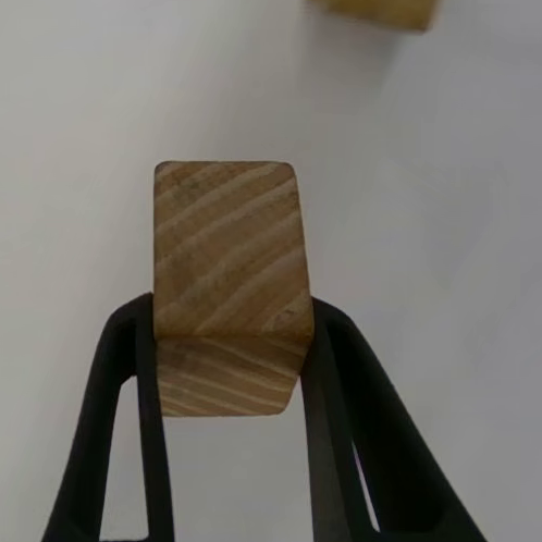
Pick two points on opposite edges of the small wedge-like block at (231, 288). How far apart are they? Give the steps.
Actual span ≈ 2.6 cm
Endpoints: (154, 288), (309, 288)
Apparent span = 309 − 154 = 155 px
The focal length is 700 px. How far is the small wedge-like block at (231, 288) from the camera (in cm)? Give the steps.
Distance = focal length × actual span ÷ apparent span = 700 × 2.6 ÷ 155 = 11.7 cm
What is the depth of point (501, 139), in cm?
25.2
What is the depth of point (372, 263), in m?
0.273
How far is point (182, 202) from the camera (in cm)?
12.5
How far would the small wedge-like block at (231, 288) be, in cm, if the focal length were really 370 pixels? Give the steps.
Distance = focal length × actual span ÷ apparent span = 370 × 2.6 ÷ 155 = 6.2 cm
